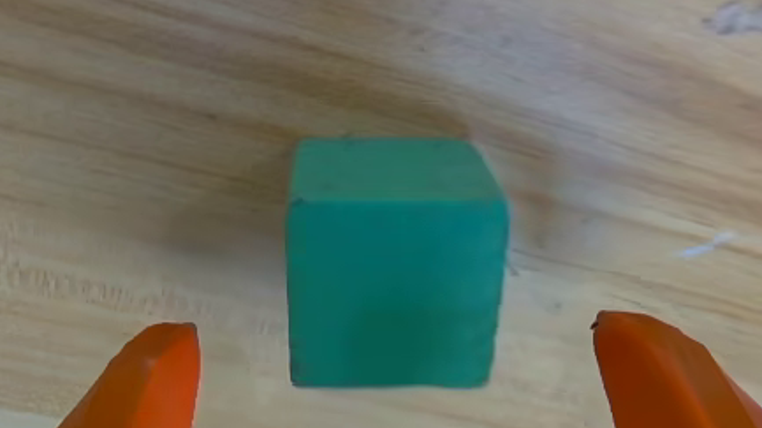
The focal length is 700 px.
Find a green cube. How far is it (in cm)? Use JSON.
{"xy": [395, 287], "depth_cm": 12.9}
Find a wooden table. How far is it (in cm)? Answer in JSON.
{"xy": [9, 88], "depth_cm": 14.9}
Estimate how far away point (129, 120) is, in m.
0.153
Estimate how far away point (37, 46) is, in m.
0.145
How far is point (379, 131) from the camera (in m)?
0.156
